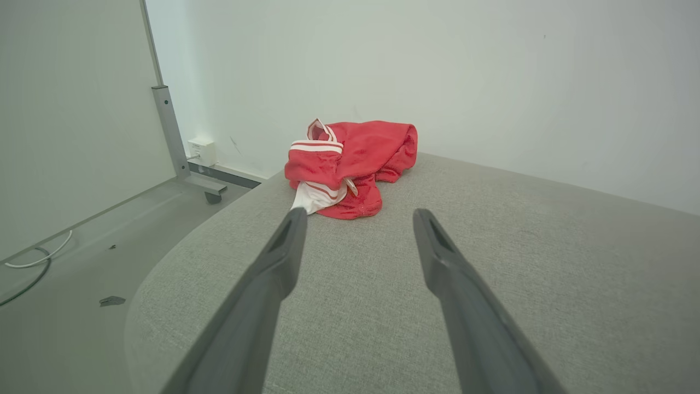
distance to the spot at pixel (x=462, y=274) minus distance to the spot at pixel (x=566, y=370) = -11.4 cm
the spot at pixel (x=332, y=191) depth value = 31.0 cm
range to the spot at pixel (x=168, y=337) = 21.6 cm
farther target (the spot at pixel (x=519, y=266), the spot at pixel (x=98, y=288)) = the spot at pixel (x=98, y=288)
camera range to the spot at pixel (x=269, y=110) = 82.9 cm
